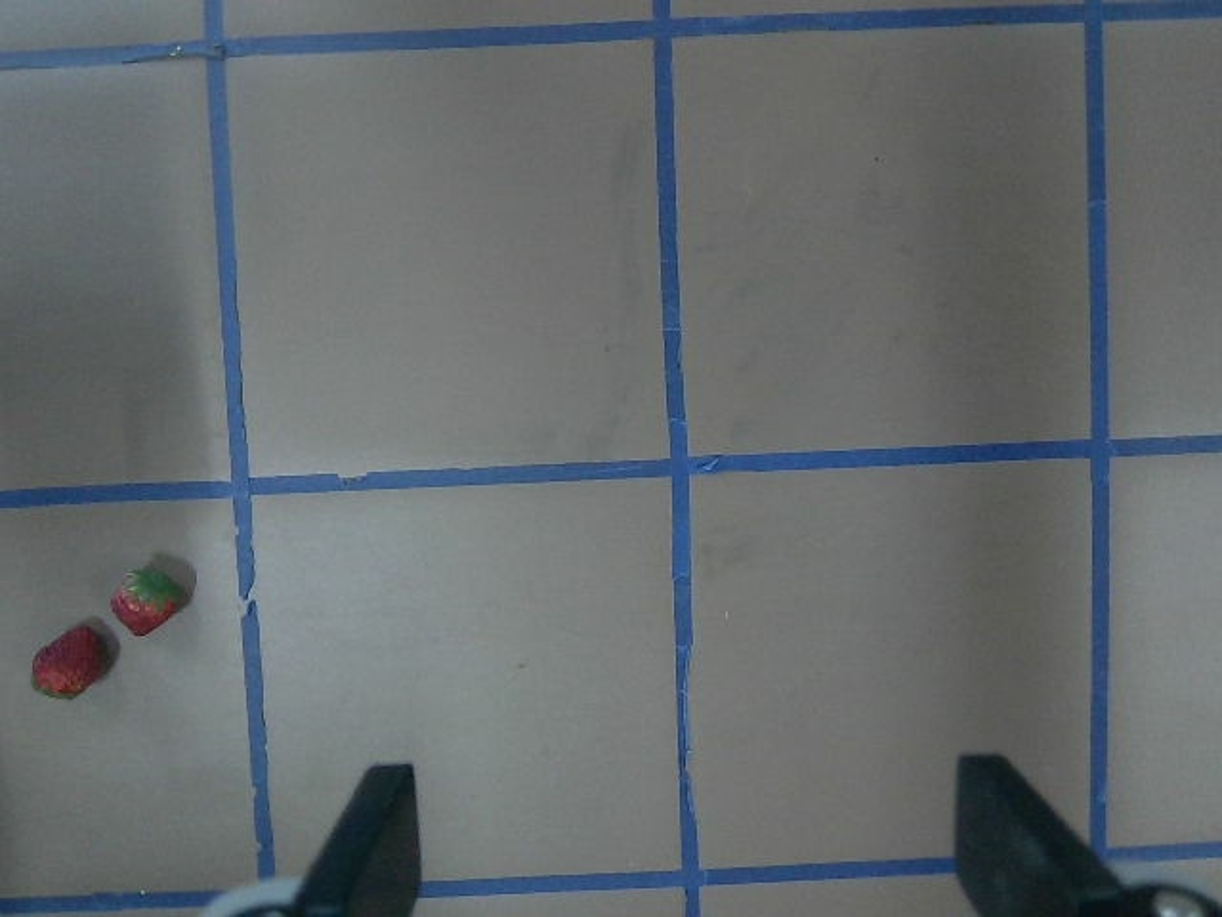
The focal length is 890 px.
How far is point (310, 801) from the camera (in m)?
0.504
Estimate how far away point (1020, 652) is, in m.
0.503
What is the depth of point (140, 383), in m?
0.485
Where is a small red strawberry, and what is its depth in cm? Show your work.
Pixel: (69, 663)
Opposite edges: (54, 642), (85, 688)
Span in pixels = sqrt((85 - 54)^2 + (688 - 642)^2) = 55 px
Real span: about 3.0 cm
Depth = focal length * real span / span in pixels = 890 * 3.0 / 55 = 48.5 cm
